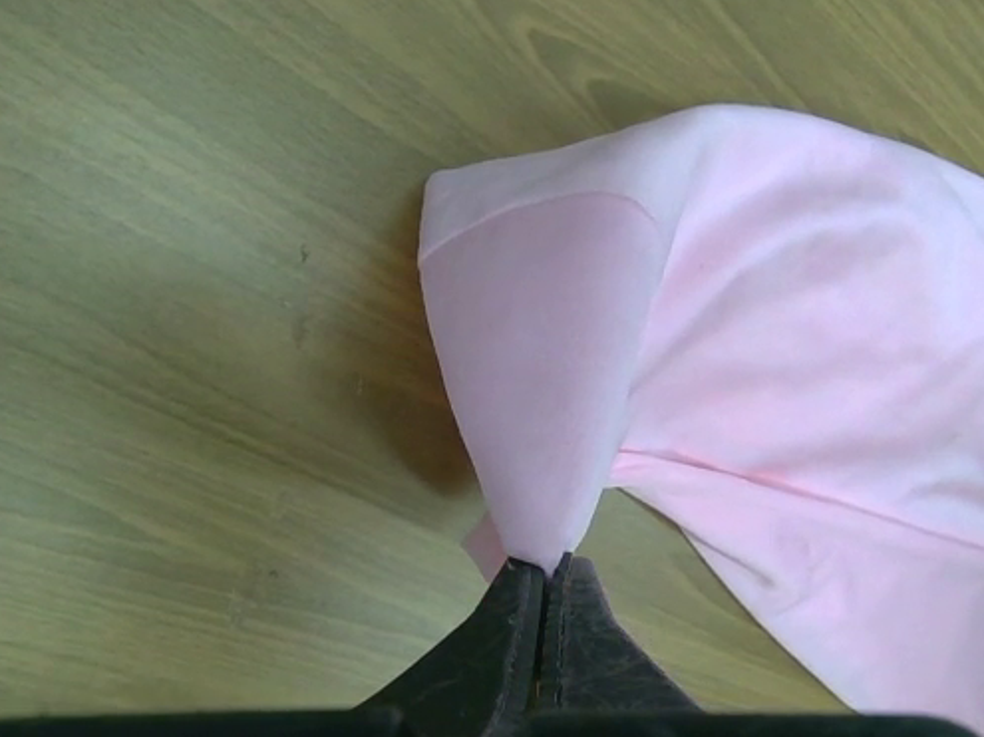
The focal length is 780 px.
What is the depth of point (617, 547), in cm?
33.4
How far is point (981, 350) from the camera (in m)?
0.385
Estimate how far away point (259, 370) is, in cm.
25.6
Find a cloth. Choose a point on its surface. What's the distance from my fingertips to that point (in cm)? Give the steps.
Where the fingertips would meet: at (553, 566), depth ≈ 14.9 cm
Cloth: at (899, 390), depth ≈ 36.9 cm
Ahead = object depth − fingertip depth = 36.9 − 14.9 = 22.0 cm
Right of the fingertips ≈ 15.6 cm
Down from the fingertips ≈ -6.0 cm
Distance = √(ahead² + right² + down²) = √(22.0² + 15.6² + (-6.0)²) = 27.6 cm
